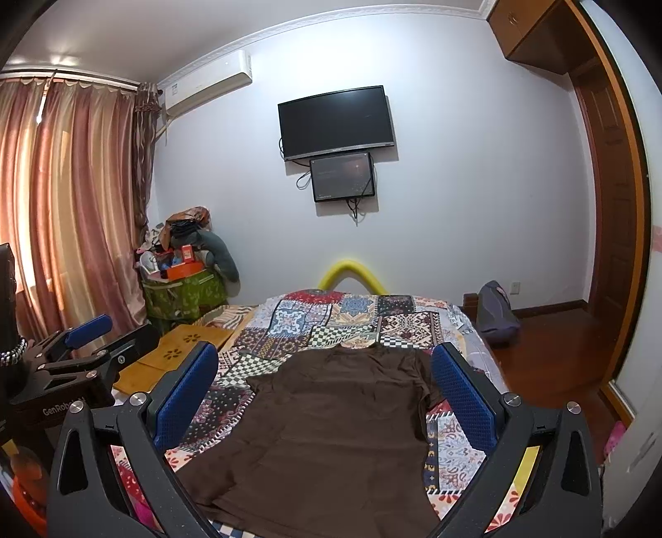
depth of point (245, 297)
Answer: 2.00m from the camera.
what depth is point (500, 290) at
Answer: Depth: 1.45m.
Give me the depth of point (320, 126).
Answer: The camera is 1.46m from point (320, 126).
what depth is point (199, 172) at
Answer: About 1.80m from the camera.
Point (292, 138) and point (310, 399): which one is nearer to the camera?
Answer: Point (310, 399) is the nearer one.
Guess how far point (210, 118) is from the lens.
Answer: Somewhere near 1.65m.
